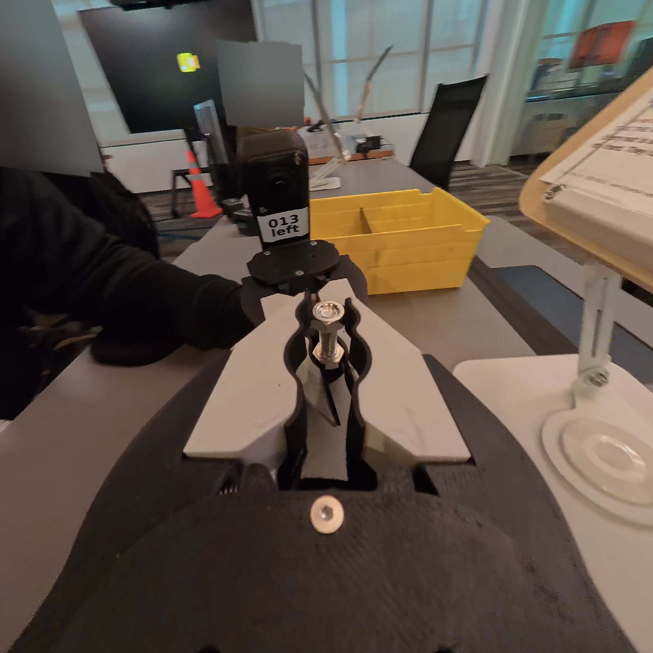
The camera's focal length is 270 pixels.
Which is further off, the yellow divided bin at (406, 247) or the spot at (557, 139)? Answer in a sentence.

Of the two, the yellow divided bin at (406, 247) and the spot at (557, 139), the farther is the spot at (557, 139).

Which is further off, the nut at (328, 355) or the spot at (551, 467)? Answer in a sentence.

Of the two, the nut at (328, 355) and the spot at (551, 467), the farther is the spot at (551, 467).

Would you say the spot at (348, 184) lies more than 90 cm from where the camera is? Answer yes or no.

Yes

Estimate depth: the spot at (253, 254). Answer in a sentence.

The spot at (253, 254) has a depth from the camera of 62.3 cm.

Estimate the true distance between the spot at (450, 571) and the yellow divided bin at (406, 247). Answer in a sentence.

Measured point to point, the spot at (450, 571) and the yellow divided bin at (406, 247) are 37.2 cm apart.

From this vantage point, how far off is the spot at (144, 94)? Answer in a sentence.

From where the picture was taken, the spot at (144, 94) is about 293.6 cm away.

